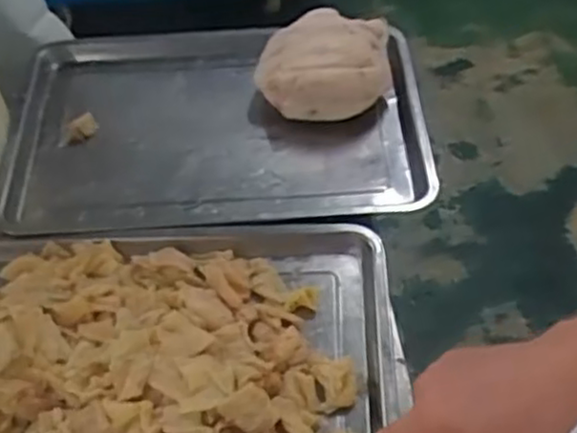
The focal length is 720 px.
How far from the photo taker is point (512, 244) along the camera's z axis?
1.786 metres

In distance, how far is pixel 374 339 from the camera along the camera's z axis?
676 millimetres

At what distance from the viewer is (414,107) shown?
0.874 m

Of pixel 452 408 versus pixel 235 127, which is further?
pixel 235 127

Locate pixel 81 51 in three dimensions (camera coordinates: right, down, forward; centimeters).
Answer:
(-28.1, -21.9, 101.7)

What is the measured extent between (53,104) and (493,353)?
0.729 m

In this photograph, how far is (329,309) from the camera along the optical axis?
27.80 inches

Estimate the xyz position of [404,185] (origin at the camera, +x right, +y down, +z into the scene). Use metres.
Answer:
(0.129, -0.031, 0.809)

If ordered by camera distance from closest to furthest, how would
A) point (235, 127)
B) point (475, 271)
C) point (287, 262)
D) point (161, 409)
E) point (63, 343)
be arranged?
1. point (161, 409)
2. point (63, 343)
3. point (287, 262)
4. point (235, 127)
5. point (475, 271)

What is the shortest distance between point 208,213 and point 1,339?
0.833 ft

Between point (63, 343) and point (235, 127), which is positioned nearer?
point (63, 343)

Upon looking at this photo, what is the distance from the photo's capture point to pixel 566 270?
1.721 m

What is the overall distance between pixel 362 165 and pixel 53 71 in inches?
17.52

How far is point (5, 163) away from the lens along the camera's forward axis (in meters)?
0.833

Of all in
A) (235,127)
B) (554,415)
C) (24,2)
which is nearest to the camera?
(554,415)

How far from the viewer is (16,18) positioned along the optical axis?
41.98 inches

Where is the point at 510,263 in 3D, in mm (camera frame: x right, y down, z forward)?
(544, 119, 1748)

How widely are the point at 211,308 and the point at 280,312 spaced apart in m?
0.067

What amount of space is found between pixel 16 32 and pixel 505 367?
912 millimetres

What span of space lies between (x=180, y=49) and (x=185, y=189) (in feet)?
0.877

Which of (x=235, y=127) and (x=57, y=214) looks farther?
(x=235, y=127)

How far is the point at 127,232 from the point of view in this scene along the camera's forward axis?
76.3 centimetres

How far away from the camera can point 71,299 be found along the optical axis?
681 mm
